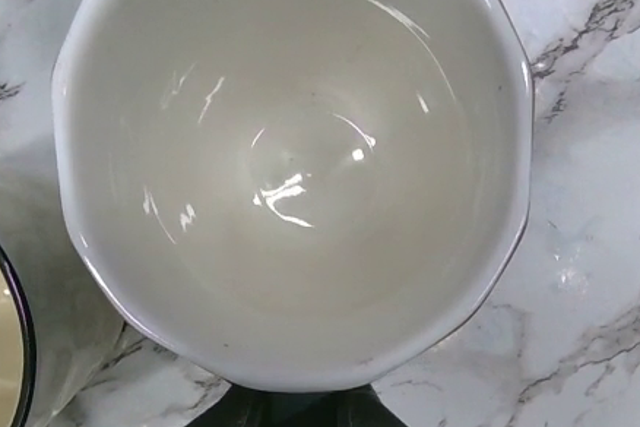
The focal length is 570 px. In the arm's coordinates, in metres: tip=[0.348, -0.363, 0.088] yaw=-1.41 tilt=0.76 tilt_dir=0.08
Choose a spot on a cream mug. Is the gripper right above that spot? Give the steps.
Cream mug: at (294, 119)
Where the gripper would land: (308, 370)
Offset right in the picture ≈ -0.003 m
Offset up in the picture ≈ 0.058 m
Picture right, in the arm's axes = (cos(yaw), sin(yaw)) = (cos(-1.41), sin(-1.41)) = (0.160, -0.987)
Picture up, in the arm's axes = (-sin(yaw), cos(yaw)) = (0.987, 0.160)
Move = offset right × picture right + offset up × picture up = -0.003 × (0.160, -0.987) + 0.058 × (0.987, 0.160) = (0.057, 0.012) m
New position = tip + move = (0.348, -0.363) + (0.057, 0.012) = (0.405, -0.351) m
Length of the move = √(0.057² + 0.012²) = 0.058 m
Lined up (within 0.02 m)? 0.058 ≥ 0.02, so no
